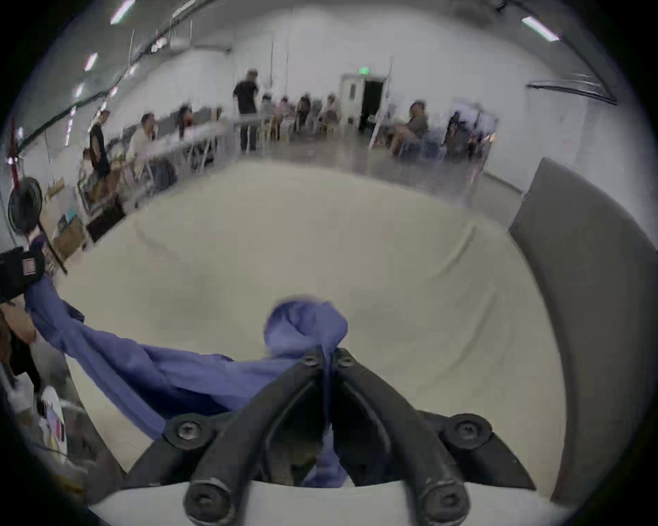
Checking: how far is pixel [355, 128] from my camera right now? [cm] 549.2 centimeters
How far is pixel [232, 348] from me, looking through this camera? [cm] 33.7 centimeters
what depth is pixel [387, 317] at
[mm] 420 millimeters
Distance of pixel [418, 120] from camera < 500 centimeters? Yes
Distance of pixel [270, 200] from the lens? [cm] 77.2 centimeters
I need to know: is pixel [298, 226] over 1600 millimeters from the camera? No
